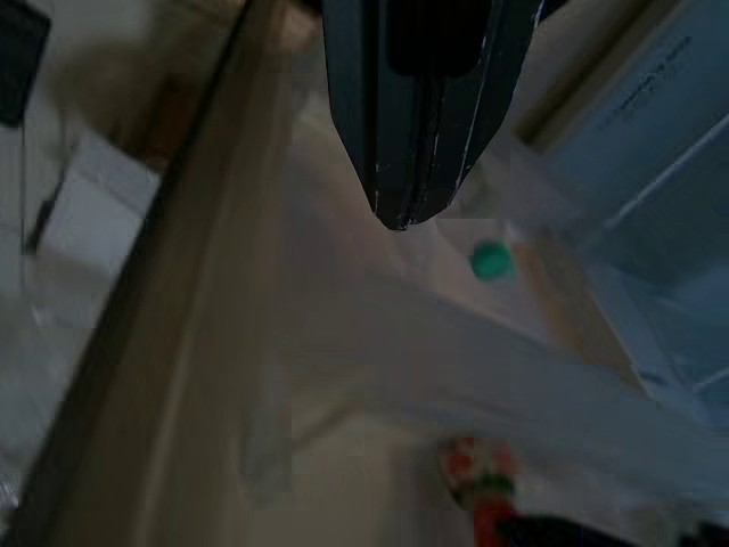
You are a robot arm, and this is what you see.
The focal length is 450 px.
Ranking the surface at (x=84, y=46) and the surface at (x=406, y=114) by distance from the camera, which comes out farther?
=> the surface at (x=84, y=46)
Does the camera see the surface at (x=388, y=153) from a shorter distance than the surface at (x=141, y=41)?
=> yes
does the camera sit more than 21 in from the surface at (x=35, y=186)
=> yes
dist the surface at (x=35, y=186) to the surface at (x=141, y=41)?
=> 13.5 in
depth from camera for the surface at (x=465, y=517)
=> 9.1 in
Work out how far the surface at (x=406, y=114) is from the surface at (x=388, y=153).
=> 0.3 in
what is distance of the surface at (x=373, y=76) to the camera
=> 2.7 in
